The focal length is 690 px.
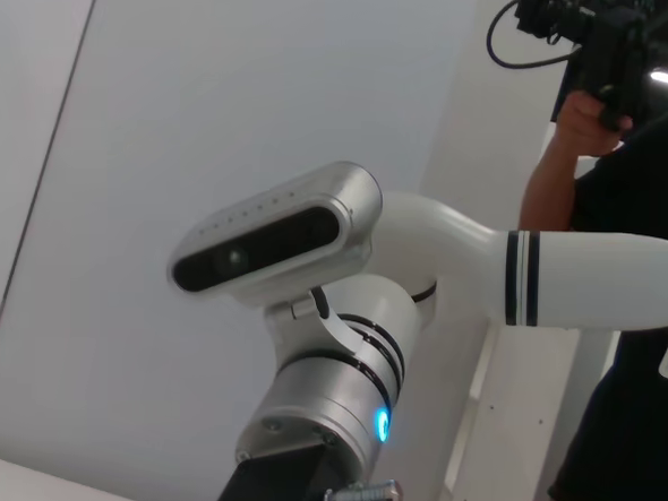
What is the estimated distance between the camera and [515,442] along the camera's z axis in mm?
1565

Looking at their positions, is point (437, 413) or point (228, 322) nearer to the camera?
point (228, 322)

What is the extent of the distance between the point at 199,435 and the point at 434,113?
0.410 metres

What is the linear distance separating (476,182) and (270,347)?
1.021m

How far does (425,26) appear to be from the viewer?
0.721 metres

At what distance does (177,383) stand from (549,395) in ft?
3.662

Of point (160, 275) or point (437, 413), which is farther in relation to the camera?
point (437, 413)

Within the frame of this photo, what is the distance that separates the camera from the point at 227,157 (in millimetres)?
699

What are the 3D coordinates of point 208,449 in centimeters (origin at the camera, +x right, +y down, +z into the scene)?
(-12.7, 20.2, 69.8)

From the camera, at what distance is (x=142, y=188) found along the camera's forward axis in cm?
69.2

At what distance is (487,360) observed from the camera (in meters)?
1.573

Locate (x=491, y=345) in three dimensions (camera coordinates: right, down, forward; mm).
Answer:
(356, 215, 1570)

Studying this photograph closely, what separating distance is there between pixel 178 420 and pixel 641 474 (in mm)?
560

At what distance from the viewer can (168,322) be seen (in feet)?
2.281

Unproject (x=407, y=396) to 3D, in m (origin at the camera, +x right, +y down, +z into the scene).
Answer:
(0.165, 0.332, 1.571)

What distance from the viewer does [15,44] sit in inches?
22.53

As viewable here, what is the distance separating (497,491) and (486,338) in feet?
1.108

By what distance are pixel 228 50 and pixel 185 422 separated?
14.96 inches

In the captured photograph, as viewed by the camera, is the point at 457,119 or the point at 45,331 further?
the point at 457,119

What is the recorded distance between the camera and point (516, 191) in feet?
5.329

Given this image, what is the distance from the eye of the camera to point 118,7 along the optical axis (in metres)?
0.687
